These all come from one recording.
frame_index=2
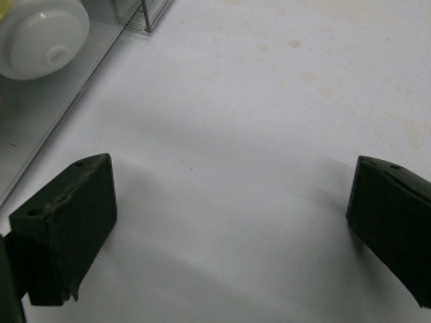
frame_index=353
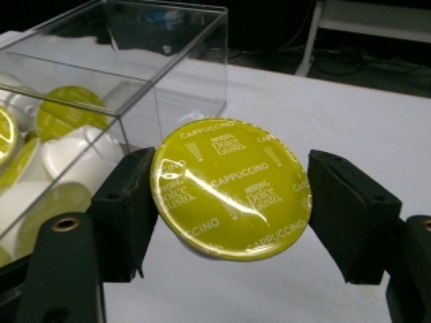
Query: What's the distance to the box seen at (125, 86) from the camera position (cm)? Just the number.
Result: 21
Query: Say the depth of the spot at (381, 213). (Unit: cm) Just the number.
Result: 7
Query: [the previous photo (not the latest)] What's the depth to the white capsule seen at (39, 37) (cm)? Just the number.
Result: 10
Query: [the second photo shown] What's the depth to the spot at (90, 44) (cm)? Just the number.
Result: 33
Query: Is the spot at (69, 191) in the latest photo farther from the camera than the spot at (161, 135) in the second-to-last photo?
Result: Yep.
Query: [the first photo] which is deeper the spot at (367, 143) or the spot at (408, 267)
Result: spot at (367, 143)
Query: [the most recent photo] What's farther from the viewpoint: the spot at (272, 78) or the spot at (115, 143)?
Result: spot at (272, 78)
